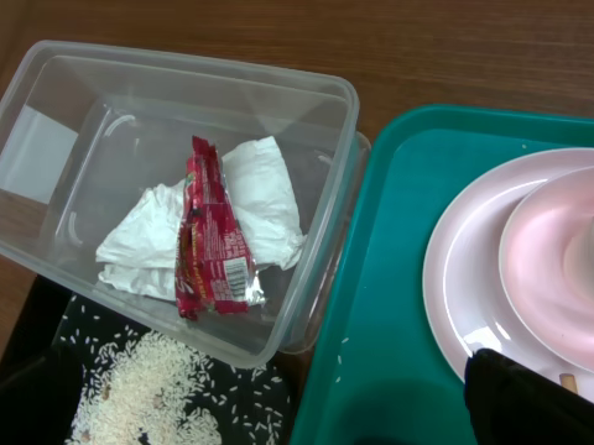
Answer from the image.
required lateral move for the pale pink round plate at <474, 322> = right
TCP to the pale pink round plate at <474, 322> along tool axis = 14.6 centimetres
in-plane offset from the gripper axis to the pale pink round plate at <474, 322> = 13.7 centimetres to the right; 10.9 centimetres down
